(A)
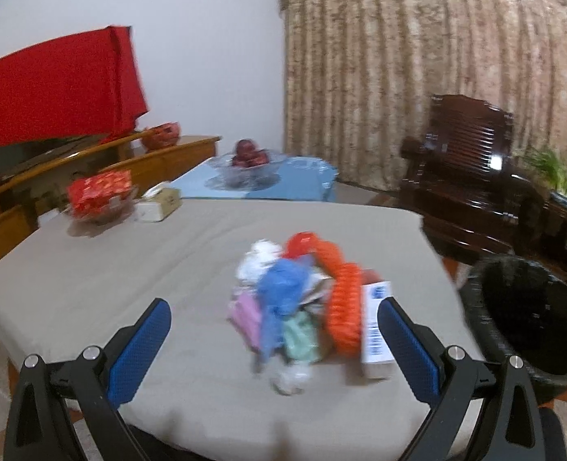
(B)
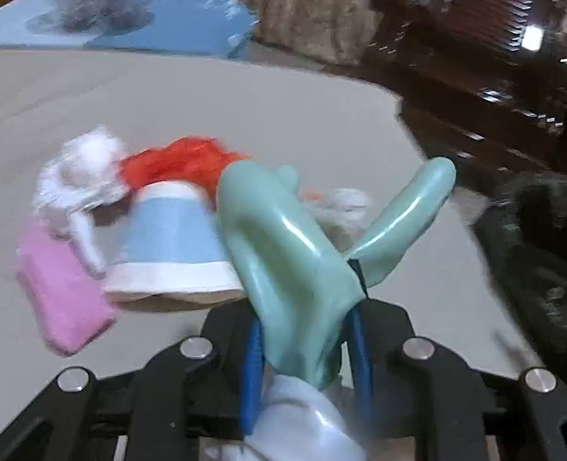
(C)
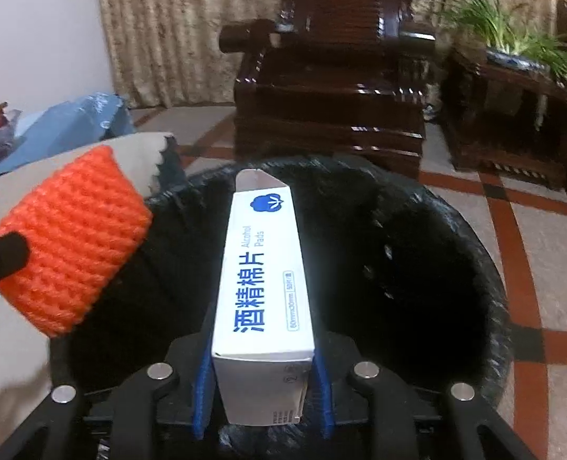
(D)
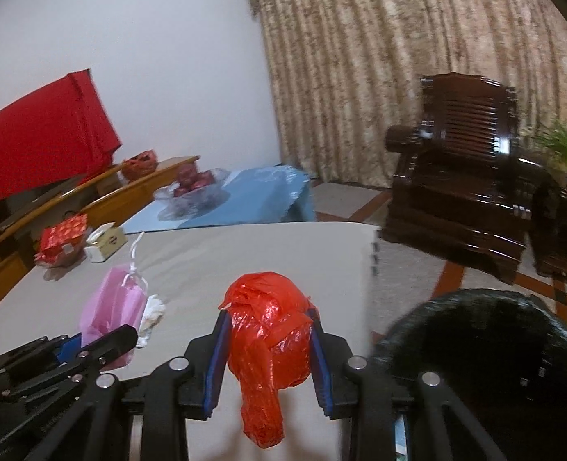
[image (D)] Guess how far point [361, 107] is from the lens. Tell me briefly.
That's 1.90m.
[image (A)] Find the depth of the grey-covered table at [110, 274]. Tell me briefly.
The grey-covered table at [110, 274] sits about 0.40m away.
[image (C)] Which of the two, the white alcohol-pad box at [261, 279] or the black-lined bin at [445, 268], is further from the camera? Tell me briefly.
The black-lined bin lies farther out.
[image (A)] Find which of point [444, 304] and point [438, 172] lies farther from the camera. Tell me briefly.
Point [438, 172], it's more distant.
